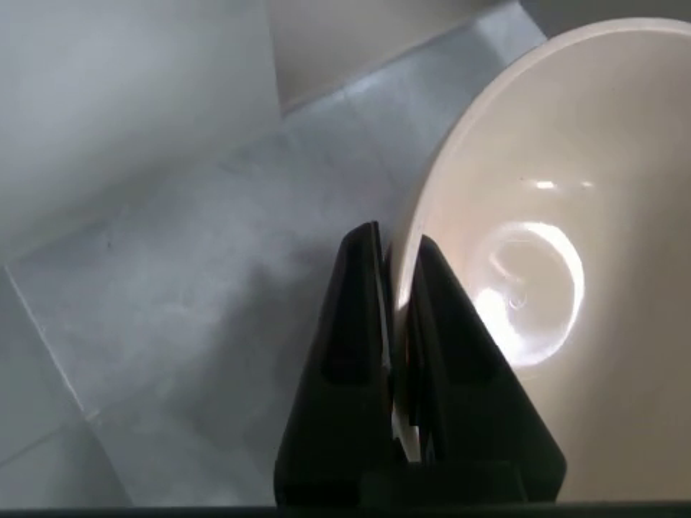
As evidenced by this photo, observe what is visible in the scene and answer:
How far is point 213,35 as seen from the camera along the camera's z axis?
336 mm

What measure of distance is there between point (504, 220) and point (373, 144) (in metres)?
0.599

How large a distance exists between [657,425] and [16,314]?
2.445ft

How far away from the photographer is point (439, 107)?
2.454 feet

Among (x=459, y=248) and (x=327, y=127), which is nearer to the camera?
(x=459, y=248)

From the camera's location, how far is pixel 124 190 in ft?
1.782

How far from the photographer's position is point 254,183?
28.03 inches

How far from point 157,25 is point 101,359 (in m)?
0.540

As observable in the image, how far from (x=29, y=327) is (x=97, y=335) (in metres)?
0.088

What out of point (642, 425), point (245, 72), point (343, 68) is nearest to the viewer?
point (642, 425)

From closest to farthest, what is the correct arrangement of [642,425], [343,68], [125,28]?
[642,425] → [125,28] → [343,68]

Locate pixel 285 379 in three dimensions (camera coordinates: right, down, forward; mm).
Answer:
(-91, 185, 715)

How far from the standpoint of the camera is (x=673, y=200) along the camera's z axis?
154 millimetres

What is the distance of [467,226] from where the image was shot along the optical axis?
0.501 ft

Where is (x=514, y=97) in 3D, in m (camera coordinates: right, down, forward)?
(0.043, -0.041, 0.117)

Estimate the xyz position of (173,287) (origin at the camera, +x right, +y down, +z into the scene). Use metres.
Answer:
(-0.254, 0.042, 0.694)

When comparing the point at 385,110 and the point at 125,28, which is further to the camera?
the point at 385,110

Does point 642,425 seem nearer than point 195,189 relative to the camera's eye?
Yes

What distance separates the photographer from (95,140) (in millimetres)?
394

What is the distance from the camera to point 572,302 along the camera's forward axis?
0.542 feet

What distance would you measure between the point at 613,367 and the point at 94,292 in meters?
0.694

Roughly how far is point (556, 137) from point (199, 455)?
0.707m

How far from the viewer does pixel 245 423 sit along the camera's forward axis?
2.320 feet
